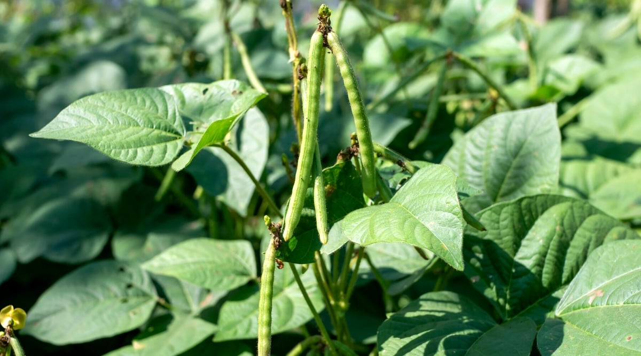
[INFO] direct distance the large leaf at (123, 125)–the long thin bean pod at (307, 134): 12.8 cm
[INFO] larger_object the long thin bean pod at (307, 134) or the large leaf at (123, 125): the long thin bean pod
[INFO] the large leaf at (123, 125) distance from lens: 53.8 cm
[INFO] sensor-to-long thin bean pod at (307, 134) distance: 48.9 cm
